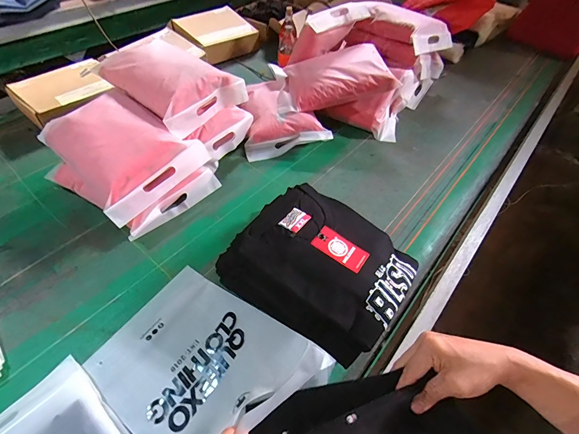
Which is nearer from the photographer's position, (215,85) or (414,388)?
(414,388)

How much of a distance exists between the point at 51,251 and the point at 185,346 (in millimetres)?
370

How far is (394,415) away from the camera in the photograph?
370 mm

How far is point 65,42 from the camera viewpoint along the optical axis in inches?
66.68

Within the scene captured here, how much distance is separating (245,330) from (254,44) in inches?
50.89

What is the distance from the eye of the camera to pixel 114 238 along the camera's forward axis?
72.6 cm

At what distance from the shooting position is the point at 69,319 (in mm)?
600

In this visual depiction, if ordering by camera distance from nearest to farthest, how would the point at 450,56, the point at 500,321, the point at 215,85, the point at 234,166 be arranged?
the point at 215,85 → the point at 234,166 → the point at 450,56 → the point at 500,321

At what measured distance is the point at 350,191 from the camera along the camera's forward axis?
2.758ft

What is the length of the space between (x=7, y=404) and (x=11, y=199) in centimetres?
50.8

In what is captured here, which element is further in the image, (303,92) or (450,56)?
(450,56)

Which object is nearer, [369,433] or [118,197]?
[369,433]

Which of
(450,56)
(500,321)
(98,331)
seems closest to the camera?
(98,331)

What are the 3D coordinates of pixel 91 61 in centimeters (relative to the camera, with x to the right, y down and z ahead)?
(-67.9, -53.1, 113.9)

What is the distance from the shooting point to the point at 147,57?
0.831 metres

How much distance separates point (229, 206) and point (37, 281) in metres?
0.414

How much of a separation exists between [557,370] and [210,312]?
50.2 centimetres

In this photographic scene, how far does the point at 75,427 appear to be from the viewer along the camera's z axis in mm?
466

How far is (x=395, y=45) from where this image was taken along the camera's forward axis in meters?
1.109

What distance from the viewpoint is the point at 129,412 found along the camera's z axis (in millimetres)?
496

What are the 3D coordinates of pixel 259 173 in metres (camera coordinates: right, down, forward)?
(-0.081, -0.117, 0.901)

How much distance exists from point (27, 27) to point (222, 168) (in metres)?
1.435

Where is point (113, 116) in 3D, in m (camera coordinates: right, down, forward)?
(-0.388, -0.222, 0.735)
